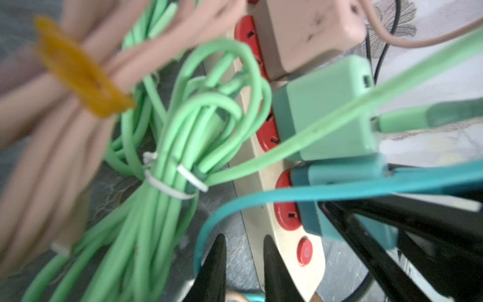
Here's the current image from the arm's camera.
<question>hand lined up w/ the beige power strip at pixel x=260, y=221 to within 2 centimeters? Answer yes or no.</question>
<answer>yes</answer>
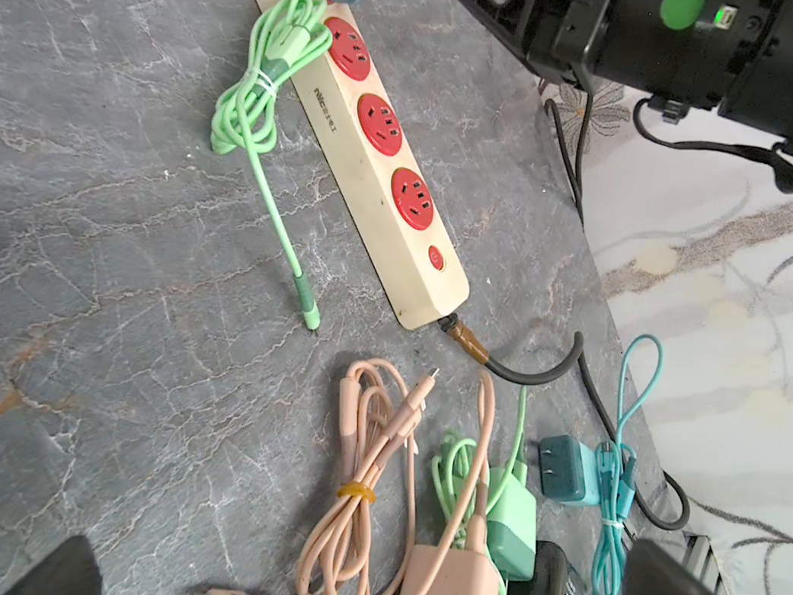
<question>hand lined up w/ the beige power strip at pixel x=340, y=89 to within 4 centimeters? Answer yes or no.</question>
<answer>no</answer>
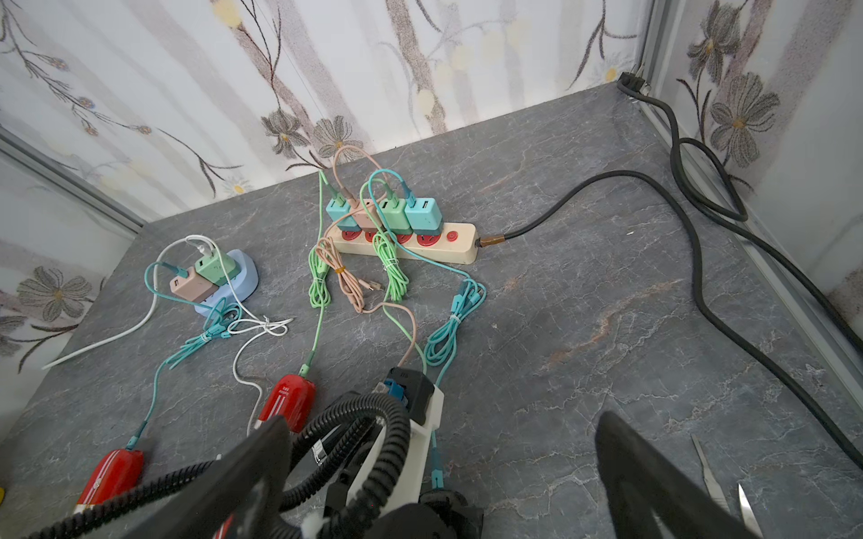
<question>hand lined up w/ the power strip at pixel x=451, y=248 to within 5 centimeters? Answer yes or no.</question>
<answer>no</answer>
